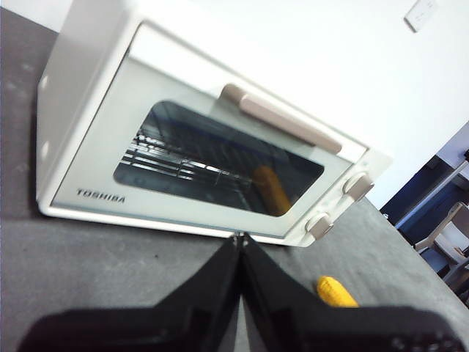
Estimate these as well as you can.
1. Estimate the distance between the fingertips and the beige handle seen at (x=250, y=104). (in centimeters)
14.6
